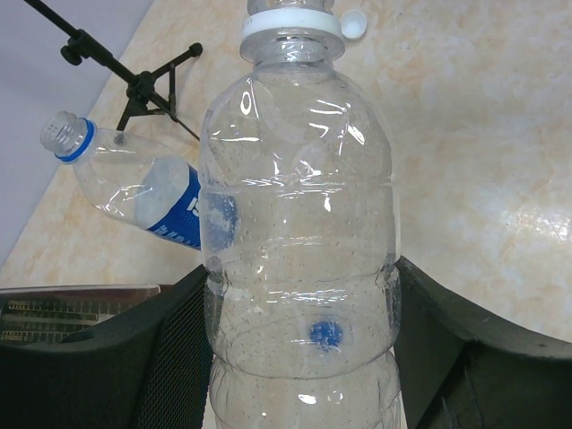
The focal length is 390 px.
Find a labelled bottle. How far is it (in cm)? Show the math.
Pixel: (137, 181)
Edge pixels: (110, 216), (141, 137)
Size in the image = sqrt((141 - 110)^2 + (216 - 137)^2) = 85 px
True size ≈ 5.9 cm
Distance from the camera = focal length * true size / size in the image = 390 * 5.9 / 85 = 27.1 cm
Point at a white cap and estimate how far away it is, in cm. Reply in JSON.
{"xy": [354, 18], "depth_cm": 47.2}
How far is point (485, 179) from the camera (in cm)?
34.9
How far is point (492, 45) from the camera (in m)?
0.389
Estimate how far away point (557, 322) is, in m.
0.294
